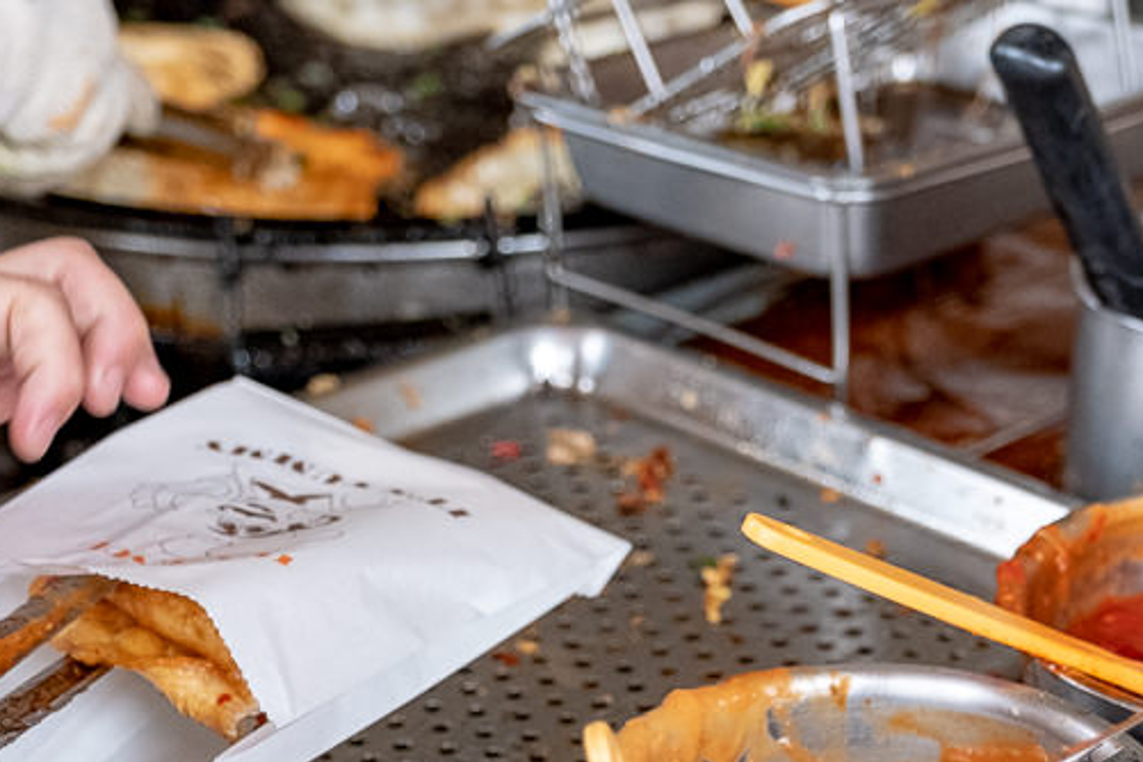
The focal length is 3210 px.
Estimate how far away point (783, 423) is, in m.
1.12
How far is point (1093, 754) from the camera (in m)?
0.81
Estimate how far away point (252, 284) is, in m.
1.28
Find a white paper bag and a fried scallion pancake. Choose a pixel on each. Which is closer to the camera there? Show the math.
White paper bag: pixel (274, 585), depth ≈ 86.5 cm
Fried scallion pancake: pixel (236, 192), depth ≈ 135.7 cm
Comparison: 86.5 < 135.7
Closer to the camera: white paper bag
